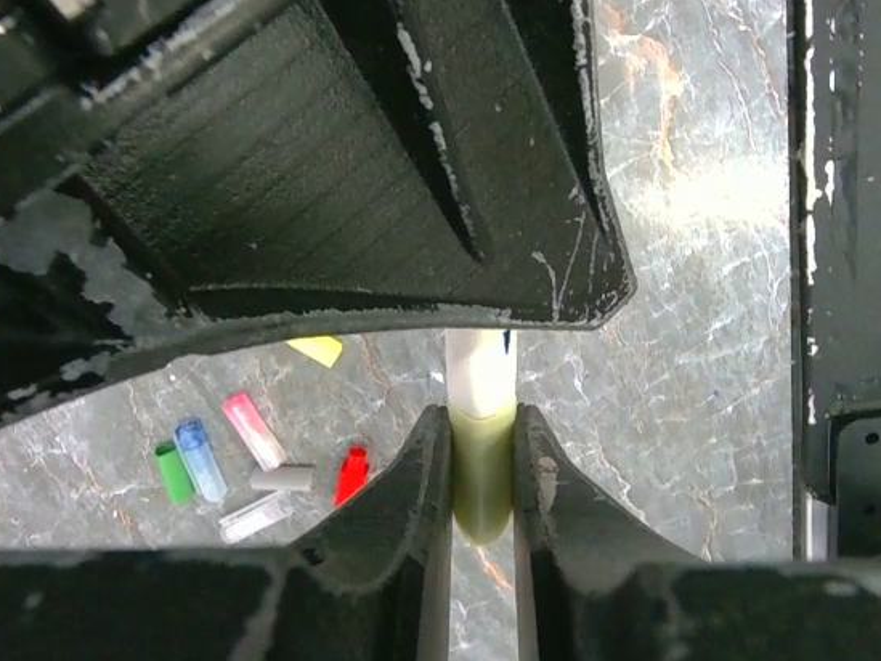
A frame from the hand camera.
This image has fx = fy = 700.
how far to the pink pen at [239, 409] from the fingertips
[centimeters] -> 21.8 cm.
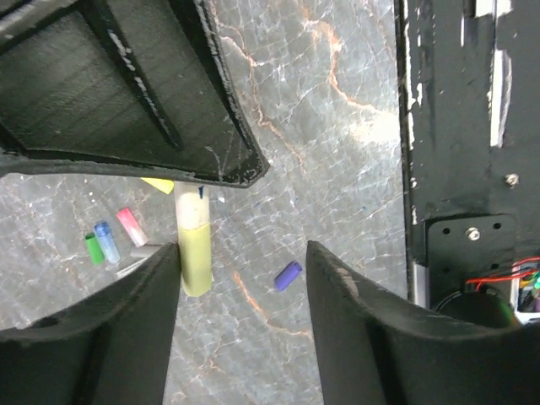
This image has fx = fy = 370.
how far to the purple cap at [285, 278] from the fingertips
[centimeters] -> 21.9 cm.
